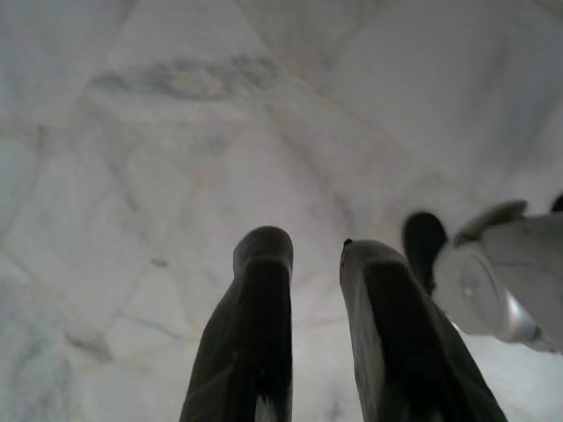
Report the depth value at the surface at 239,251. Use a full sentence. Seen from the camera, the surface at 239,251 lies at a depth of 8.9 cm.
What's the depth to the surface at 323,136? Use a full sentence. From the lens, the surface at 323,136 is about 64.3 cm away.
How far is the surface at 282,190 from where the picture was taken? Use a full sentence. The depth of the surface at 282,190 is 65.9 cm.
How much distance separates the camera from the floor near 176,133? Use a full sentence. The floor near 176,133 lies at roughly 70.2 cm from the camera.
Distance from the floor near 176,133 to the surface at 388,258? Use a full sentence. The actual distance between the surface at 388,258 and the floor near 176,133 is close to 68.5 cm.
